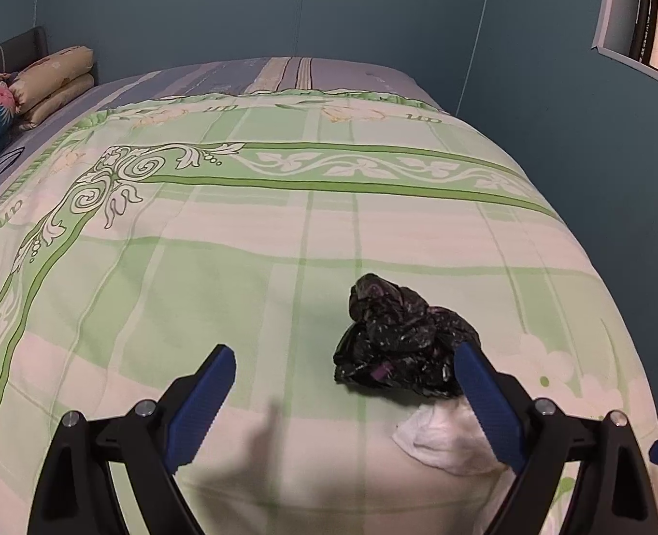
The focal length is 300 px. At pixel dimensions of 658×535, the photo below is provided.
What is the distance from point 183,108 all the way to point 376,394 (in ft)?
1.900

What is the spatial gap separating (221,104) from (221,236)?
37.0cm

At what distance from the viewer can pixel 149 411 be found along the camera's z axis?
67 mm

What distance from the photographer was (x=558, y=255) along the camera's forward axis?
0.230 m

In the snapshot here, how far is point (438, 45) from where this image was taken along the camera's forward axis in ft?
3.486

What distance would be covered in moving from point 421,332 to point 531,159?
996 mm

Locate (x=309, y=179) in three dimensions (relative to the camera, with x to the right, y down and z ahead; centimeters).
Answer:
(-2.1, -9.3, 30.4)

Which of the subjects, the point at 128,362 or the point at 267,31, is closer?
the point at 128,362

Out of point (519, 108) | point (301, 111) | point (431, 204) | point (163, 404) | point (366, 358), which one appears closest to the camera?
point (163, 404)

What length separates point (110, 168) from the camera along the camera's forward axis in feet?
1.036

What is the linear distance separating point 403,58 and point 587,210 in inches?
43.10

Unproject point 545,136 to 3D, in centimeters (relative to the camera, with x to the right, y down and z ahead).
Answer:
(69.6, -42.8, 70.2)

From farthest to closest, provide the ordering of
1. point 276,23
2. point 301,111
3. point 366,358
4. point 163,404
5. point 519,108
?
point 276,23 > point 519,108 > point 301,111 > point 366,358 > point 163,404

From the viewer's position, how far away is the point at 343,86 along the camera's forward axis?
0.737 meters

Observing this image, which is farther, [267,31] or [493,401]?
[267,31]

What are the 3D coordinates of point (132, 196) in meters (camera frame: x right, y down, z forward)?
(-0.223, -0.079, 0.274)

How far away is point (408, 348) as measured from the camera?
0.136 metres

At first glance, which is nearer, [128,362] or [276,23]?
[128,362]

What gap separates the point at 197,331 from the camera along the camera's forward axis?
0.182 meters

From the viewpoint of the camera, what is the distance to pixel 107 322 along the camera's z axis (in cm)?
17.6

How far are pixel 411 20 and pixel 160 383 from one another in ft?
5.103

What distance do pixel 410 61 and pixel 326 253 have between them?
140.1 cm

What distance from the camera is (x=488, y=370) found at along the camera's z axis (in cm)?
8.5
